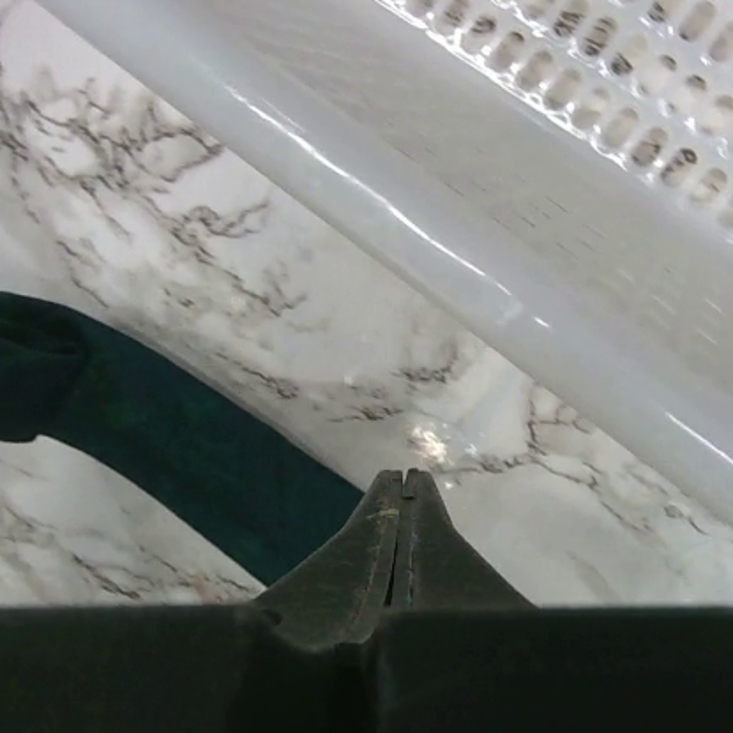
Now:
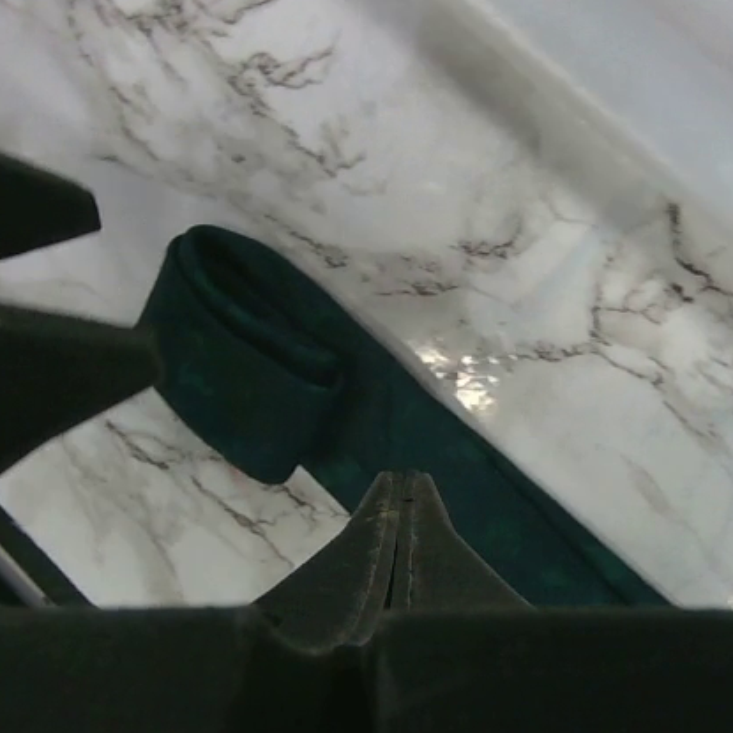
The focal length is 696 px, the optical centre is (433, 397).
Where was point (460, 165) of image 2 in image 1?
[395, 300]
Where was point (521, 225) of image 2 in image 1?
[456, 351]
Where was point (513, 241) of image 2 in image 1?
[450, 366]
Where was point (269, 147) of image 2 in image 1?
[215, 291]
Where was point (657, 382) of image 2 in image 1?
[593, 484]
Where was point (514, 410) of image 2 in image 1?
[467, 517]
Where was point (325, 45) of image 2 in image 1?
[261, 198]
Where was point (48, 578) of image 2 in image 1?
hidden
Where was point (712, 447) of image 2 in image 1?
[648, 539]
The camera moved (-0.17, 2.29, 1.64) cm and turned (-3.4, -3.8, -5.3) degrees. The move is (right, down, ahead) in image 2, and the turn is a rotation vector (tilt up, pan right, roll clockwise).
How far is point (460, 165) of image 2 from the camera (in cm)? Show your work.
Match in image 1: (395, 300)
Lens distortion: small
With the camera's turn undone = (395, 300) rotated by (3.4, 3.8, 5.3) degrees = (452, 257)
Disparity in y = 257 - 165 = 92 px
Pixels from centre = 257 - 397 = -140 px
Depth = (focal length × move down - pixels from centre × move ahead) / disparity = (696 × 2.29 - (-140) × 1.64) / 92 = (1593.84 - (-229.6)) / 92 = 1823.44 / 92 = 19.8 cm
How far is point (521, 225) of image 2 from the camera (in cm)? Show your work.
Match in image 1: (456, 351)
Lens distortion: small
With the camera's turn undone = (456, 351) rotated by (3.4, 3.8, 5.3) degrees = (509, 314)
Disparity in y = 314 - 225 = 89 px
Pixels from centre = 314 - 397 = -83 px
Depth = (focal length × move down - pixels from centre × move ahead) / disparity = (696 × 2.29 - (-83) × 1.64) / 89 = (1593.84 - (-136.12)) / 89 = 1729.96 / 89 = 19.4 cm
